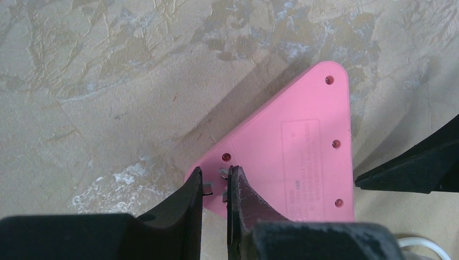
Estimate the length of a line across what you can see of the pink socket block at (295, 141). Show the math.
Physical size ≈ 9.2 cm
Edge pixels: (216, 143), (350, 141)
Apparent size = √((350 - 216)² + (143 - 141)²) = 134 px
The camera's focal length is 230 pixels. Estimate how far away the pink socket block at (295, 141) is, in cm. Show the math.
Distance = focal length · physical size / apparent size = 230 · 9.2 / 134 = 15.8 cm
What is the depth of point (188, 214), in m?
0.081
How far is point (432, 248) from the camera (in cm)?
24.4
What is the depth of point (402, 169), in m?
0.176
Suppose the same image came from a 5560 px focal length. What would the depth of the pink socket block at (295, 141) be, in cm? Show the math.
Distance = focal length · physical size / apparent size = 5560 · 9.2 / 134 = 381.7 cm
